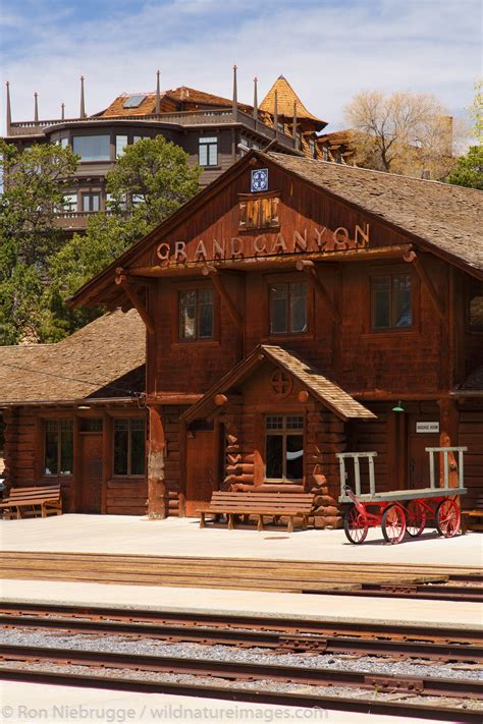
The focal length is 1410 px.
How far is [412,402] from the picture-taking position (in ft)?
104

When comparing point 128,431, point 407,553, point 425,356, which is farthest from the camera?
point 128,431

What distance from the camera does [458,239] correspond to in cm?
3109

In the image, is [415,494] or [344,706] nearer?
[344,706]

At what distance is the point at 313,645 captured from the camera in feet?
45.2

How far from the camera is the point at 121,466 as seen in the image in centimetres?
3709

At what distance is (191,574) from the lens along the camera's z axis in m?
20.7

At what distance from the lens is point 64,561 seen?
23.4 m

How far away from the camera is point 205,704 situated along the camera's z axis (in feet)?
36.6

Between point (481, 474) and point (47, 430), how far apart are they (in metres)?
13.4

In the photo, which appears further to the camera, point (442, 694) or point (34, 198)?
point (34, 198)

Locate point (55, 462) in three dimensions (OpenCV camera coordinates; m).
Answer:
(-5.05, 2.74, 38.31)

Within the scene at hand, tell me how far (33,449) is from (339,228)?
468 inches

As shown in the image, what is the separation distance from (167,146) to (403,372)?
39670 millimetres

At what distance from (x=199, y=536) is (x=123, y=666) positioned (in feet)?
55.5

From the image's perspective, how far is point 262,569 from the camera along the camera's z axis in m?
21.2

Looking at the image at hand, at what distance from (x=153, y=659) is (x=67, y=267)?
50130 mm

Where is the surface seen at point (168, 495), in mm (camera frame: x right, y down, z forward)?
(-1828, 3348, 35406)

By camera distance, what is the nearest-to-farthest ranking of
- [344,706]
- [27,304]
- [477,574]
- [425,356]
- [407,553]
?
[344,706], [477,574], [407,553], [425,356], [27,304]

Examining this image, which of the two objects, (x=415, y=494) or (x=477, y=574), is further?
(x=415, y=494)

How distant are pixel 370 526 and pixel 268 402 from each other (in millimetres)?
5195

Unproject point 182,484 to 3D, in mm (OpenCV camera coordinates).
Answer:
(-1459, 3046, 35156)

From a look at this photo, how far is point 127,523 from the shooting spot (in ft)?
112
